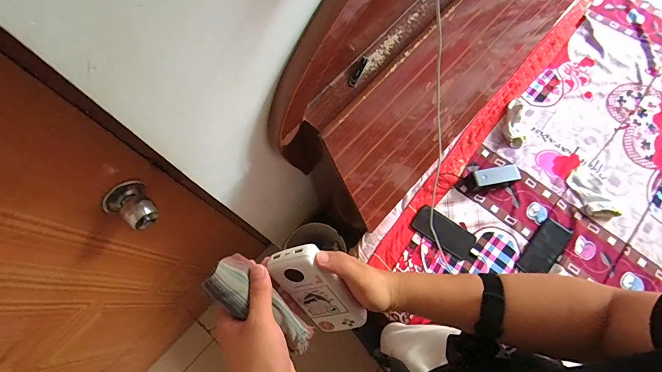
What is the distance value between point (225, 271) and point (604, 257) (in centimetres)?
100.2

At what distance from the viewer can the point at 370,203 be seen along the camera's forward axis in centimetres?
96.5

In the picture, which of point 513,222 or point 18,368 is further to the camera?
point 513,222

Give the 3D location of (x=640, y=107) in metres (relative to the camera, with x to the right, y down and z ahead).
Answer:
(0.938, -0.236, 1.048)

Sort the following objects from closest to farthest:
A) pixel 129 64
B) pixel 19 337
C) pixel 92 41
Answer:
pixel 92 41, pixel 129 64, pixel 19 337

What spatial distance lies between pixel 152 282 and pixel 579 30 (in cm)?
147.1

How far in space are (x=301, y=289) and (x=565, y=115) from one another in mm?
1025

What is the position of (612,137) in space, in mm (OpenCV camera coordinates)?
(830, -143, 1020)

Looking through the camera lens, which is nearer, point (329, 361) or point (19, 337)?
point (19, 337)

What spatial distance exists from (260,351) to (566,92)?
3.826ft

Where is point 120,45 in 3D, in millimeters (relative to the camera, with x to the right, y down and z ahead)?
(-196, -130, 321)

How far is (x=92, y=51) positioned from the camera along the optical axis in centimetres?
30.5

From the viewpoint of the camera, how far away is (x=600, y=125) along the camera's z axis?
1030 millimetres

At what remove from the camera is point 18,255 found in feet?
1.673

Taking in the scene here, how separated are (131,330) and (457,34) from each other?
4.419 ft

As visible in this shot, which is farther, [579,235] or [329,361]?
[329,361]

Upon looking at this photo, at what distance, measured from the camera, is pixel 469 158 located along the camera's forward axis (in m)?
0.988

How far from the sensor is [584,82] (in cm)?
107.5

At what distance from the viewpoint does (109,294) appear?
0.767 m

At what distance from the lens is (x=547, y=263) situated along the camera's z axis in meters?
0.906

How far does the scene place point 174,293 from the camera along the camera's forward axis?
0.969 meters

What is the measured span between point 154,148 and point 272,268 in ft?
0.700

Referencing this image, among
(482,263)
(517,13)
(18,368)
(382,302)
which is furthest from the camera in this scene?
(517,13)
